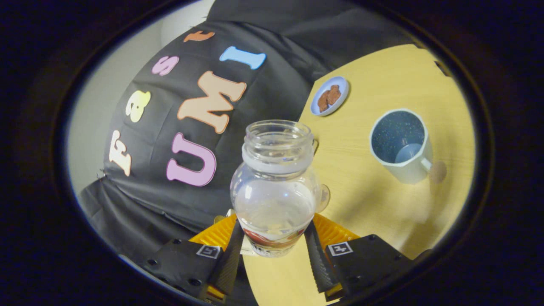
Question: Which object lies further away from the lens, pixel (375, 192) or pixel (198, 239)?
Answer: Pixel (375, 192).

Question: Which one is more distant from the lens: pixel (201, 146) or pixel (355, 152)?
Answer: Pixel (201, 146).

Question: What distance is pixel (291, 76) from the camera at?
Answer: About 29.0 inches.

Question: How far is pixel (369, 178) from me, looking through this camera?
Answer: About 9.1 inches.

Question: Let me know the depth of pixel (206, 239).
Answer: About 3.2 inches.

